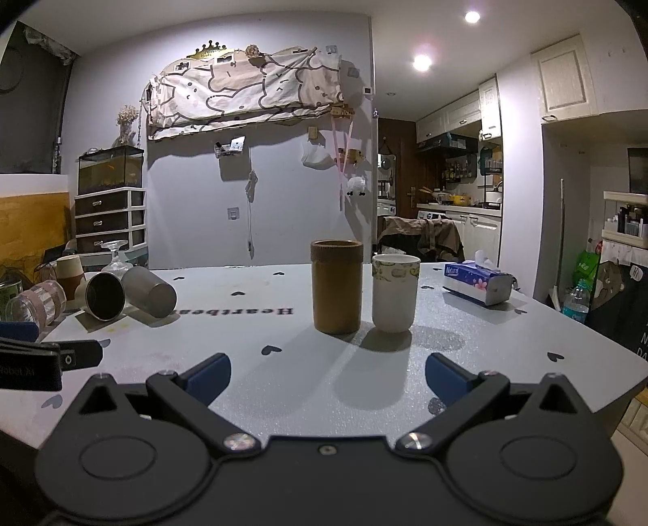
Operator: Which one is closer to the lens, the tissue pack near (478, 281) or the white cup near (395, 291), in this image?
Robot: the white cup
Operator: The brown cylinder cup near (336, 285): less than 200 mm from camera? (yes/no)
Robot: no
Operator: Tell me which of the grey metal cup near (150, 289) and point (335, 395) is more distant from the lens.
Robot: the grey metal cup near (150, 289)
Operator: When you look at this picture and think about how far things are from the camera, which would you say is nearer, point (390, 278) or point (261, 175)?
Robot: point (390, 278)
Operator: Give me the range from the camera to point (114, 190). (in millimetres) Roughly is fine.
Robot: 1006 mm
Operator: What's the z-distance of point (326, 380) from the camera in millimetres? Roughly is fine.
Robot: 290 mm
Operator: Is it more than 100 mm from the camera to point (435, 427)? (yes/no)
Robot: no
